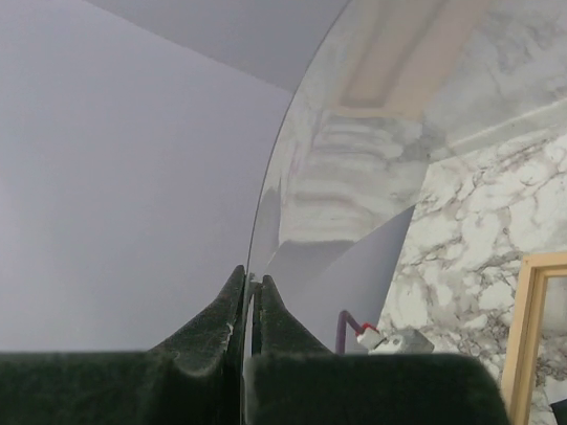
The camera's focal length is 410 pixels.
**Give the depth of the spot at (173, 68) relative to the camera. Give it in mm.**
It's 767 mm away.

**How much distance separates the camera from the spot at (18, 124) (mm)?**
Somewhere near 687 mm.

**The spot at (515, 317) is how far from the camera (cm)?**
Somewhere near 46.0 cm.

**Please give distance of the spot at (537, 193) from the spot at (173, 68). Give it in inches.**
Best guess: 24.8 in.

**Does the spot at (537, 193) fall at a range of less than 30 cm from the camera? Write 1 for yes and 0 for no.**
0

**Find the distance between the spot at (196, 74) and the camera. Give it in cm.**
Maybe 77.8 cm.

